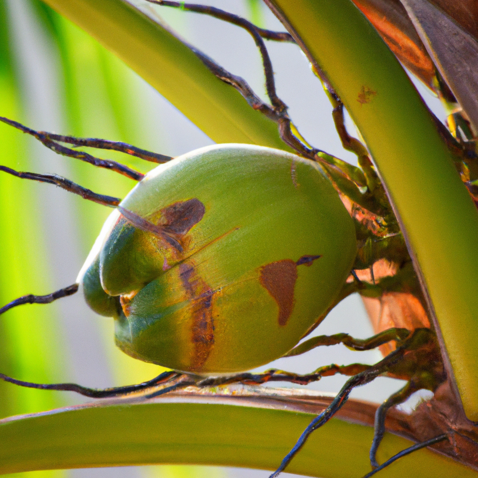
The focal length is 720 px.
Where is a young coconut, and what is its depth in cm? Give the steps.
Location: (221, 259)
Edges: (96, 311), (343, 207)
Apparent size = √((343 − 96)² + (311 − 207)²) = 268 px
True size ≈ 20.0 cm
Distance = focal length × true size / apparent size = 720 × 20.0 / 268 = 53.7 cm
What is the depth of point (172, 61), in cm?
75.1
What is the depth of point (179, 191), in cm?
54.1
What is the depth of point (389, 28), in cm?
63.1
